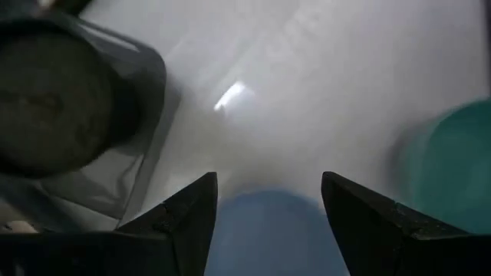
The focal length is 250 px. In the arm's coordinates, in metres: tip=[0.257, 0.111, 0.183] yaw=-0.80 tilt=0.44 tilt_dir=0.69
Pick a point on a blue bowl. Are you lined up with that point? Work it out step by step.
Blue bowl: at (264, 229)
Going straight down, the gripper lands at: (251, 171)
Error right in the picture: about 0.016 m
Error up in the picture: about -0.067 m
Picture right, in the arm's axes = (cos(yaw), sin(yaw)) = (cos(-0.80), sin(-0.80)) = (0.697, -0.717)
Picture up, in the arm's axes = (-sin(yaw), cos(yaw)) = (0.717, 0.697)
Move = error right * picture right + error up * picture up = 0.016 * (0.697, -0.717) + (-0.067) * (0.717, 0.697) = (-0.037, -0.058) m
Goal = tip + move = (0.257, 0.111) + (-0.037, -0.058) = (0.220, 0.053) m
Distance to move = sqrt((-0.037)^2 + (-0.058)^2) = 0.069 m
Lined up (within 0.02 m)? 0.069 >= 0.02, so no
